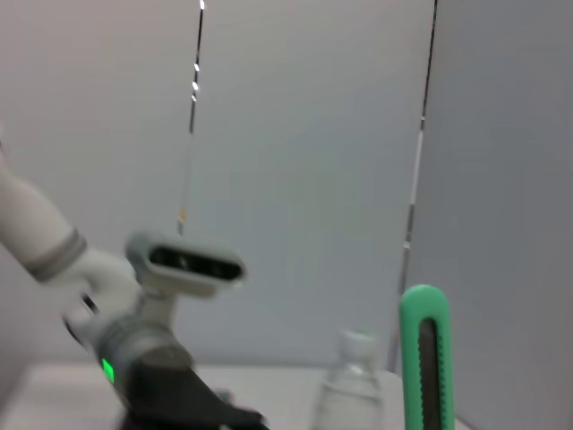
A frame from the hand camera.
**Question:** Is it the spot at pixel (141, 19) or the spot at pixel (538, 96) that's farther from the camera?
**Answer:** the spot at pixel (141, 19)

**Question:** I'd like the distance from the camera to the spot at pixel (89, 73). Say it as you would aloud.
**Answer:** thirty-three inches

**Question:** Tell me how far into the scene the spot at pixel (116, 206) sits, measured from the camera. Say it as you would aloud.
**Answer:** thirty-four inches

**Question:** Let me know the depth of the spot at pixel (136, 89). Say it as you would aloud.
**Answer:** thirty-four inches

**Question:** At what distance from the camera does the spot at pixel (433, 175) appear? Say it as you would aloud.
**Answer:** thirty-six inches

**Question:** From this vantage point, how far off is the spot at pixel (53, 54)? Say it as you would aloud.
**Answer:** thirty-two inches

